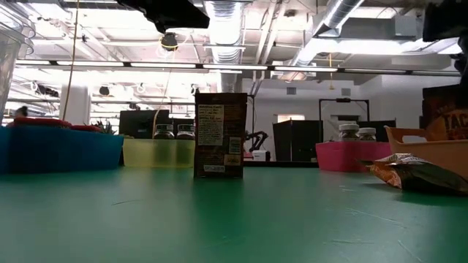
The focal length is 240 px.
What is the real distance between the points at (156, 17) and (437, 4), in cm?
40.7
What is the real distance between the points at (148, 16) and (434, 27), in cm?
42.7
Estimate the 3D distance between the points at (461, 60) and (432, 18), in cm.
7.4
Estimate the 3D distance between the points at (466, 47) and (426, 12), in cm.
6.9
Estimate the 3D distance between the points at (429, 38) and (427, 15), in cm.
4.8
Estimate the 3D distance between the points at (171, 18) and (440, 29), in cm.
38.6
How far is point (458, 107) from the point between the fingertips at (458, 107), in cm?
2.0
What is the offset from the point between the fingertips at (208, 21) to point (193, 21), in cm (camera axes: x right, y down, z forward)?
-2.3, 0.7, -1.6
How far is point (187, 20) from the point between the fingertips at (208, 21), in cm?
3.7
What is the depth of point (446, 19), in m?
0.303
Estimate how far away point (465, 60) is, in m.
0.326
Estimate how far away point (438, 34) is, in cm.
33.5
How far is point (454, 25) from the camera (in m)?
0.307
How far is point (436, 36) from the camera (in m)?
0.341
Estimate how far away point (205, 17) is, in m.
0.398
